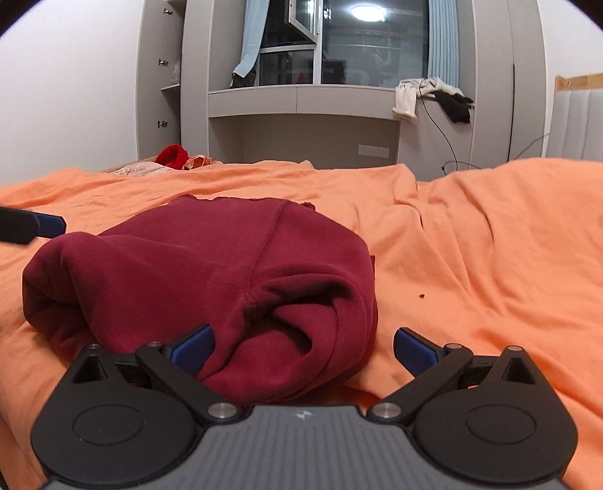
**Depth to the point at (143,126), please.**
Close to 69.6 in.

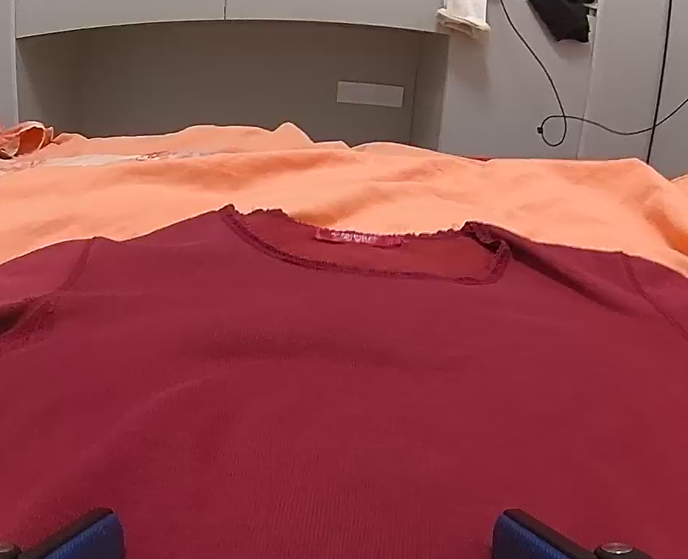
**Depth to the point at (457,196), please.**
Close to 21.2 in.

